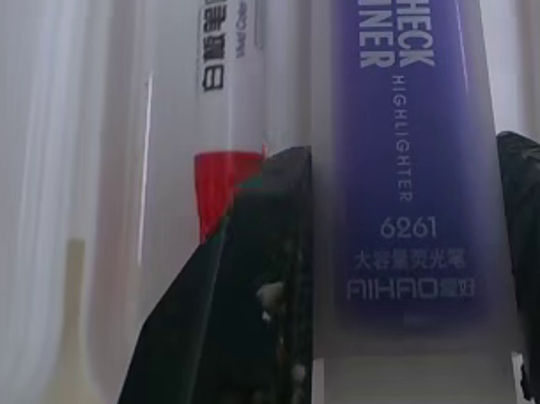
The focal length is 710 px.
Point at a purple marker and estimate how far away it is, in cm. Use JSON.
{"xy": [411, 261], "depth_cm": 8.0}
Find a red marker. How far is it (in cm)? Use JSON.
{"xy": [231, 22], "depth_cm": 13.3}
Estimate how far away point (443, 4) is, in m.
0.091
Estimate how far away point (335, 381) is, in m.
0.079
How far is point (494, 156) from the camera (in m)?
0.086
